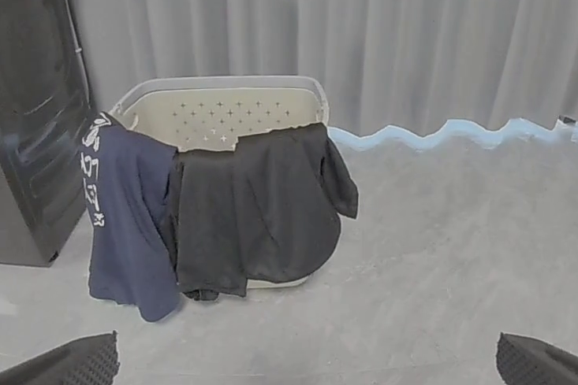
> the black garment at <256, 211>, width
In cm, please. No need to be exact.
That'd be about 31 cm.
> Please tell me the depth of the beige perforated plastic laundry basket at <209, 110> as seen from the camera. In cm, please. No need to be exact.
I'd say 86 cm.
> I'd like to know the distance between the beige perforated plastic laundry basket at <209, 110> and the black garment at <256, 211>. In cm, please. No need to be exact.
Somewhere around 31 cm.
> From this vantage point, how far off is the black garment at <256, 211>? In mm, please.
Depth: 628 mm.
